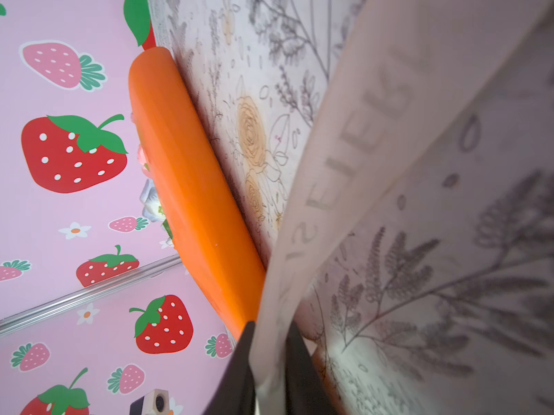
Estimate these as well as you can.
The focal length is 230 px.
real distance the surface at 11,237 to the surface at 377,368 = 78 cm
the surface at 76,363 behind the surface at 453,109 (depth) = 63 cm
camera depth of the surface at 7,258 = 55 cm
